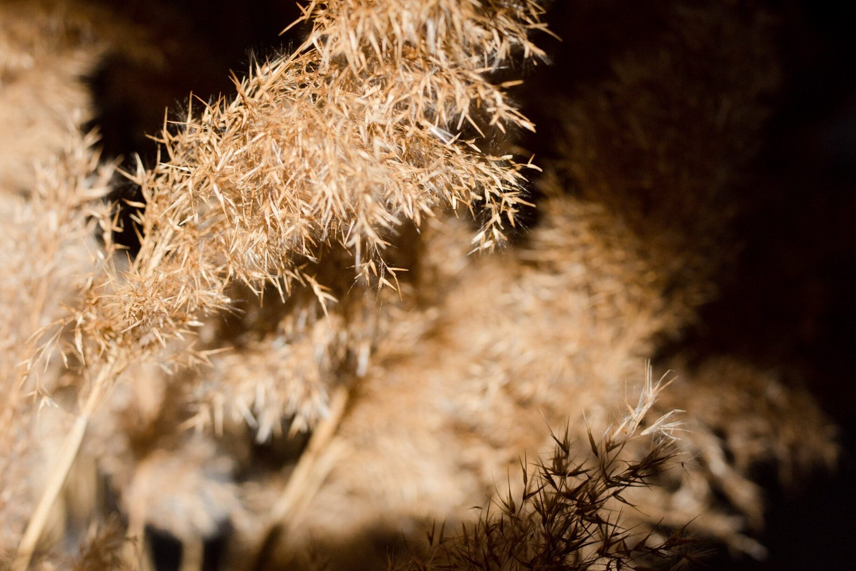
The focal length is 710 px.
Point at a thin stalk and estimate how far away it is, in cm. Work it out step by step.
Pixel: (61, 467)
Edges: (16, 570), (111, 362)
Size in pixels = √((111 − 16)² + (570 − 362)²) = 229 px
True size ≈ 10.0 cm
Depth = focal length × true size ÷ size in pixels = 710 × 10.0 ÷ 229 = 31.0 cm
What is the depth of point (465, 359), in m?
0.420
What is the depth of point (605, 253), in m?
0.395
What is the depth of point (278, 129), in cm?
24.8
